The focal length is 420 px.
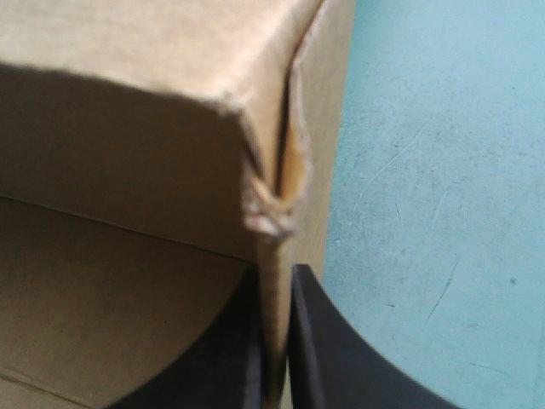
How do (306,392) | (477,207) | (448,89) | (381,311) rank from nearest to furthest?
(306,392) < (381,311) < (477,207) < (448,89)

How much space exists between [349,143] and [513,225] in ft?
0.39

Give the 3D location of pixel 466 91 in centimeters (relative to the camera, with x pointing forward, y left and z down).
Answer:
(34.2, -15.7, -7.5)

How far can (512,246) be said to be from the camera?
262 millimetres

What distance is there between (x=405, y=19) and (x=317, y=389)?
40.5 centimetres

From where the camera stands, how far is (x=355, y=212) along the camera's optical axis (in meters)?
0.28

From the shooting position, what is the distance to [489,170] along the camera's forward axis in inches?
11.63

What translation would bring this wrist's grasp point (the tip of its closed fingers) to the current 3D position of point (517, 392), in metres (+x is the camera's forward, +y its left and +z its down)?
(0.092, -0.123, 0.073)

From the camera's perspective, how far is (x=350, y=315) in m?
0.24

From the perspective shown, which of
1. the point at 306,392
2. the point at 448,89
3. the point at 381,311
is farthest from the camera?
the point at 448,89

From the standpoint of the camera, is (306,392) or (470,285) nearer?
(306,392)

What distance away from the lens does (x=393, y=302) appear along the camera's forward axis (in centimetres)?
24.2

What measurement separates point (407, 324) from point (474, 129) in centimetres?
16.4

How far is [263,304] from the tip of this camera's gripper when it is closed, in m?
0.03

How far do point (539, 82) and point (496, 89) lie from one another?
0.04 metres

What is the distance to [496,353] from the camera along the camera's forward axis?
0.740ft

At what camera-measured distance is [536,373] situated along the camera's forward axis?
219 mm

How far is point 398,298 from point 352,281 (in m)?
0.03

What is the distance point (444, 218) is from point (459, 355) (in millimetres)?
85

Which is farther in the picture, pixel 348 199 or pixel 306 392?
pixel 348 199

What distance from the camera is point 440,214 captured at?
0.906 ft

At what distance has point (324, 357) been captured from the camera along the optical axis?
0.07m

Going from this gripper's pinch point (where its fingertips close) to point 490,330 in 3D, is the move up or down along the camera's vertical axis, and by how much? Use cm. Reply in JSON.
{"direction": "down", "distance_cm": 4.8}

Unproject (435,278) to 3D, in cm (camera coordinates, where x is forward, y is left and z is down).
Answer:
(25.1, -9.7, 5.6)

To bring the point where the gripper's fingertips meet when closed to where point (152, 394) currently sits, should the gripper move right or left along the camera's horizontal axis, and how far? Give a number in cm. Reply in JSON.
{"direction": "left", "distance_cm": 1.9}

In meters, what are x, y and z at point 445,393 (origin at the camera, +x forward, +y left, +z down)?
(0.215, -0.088, 0.106)

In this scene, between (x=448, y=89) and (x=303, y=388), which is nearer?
(x=303, y=388)
